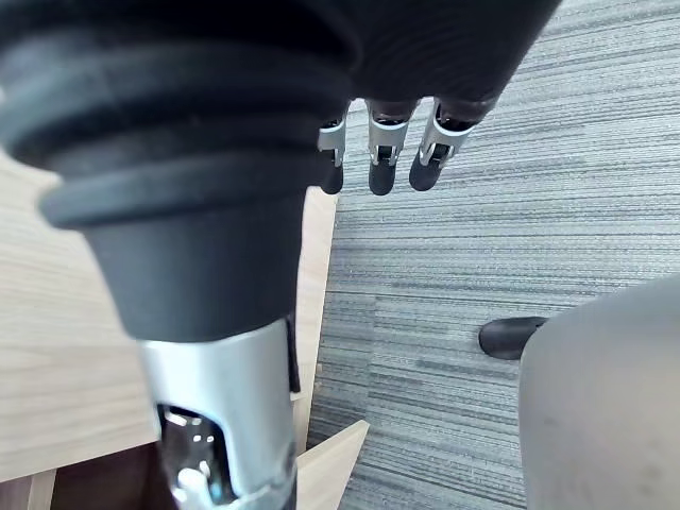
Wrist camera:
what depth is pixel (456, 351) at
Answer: approx. 556 millimeters
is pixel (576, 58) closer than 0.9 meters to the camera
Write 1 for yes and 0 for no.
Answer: 1
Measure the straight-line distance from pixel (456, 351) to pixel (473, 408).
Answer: approx. 94 millimeters
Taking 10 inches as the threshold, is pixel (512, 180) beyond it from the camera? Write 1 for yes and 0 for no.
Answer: 1
